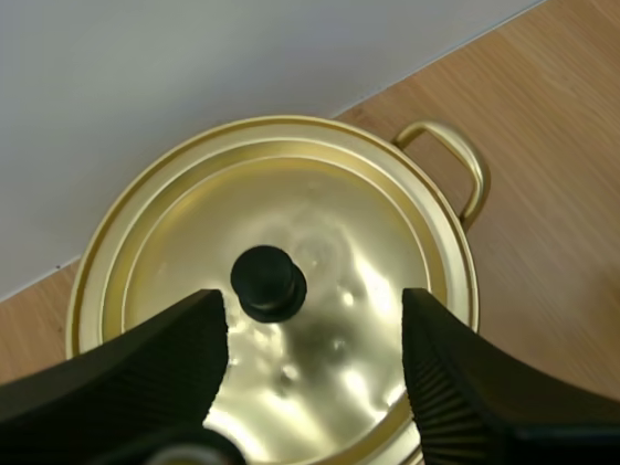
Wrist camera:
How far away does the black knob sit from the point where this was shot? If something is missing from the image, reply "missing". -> Roughly 15.8 cm.
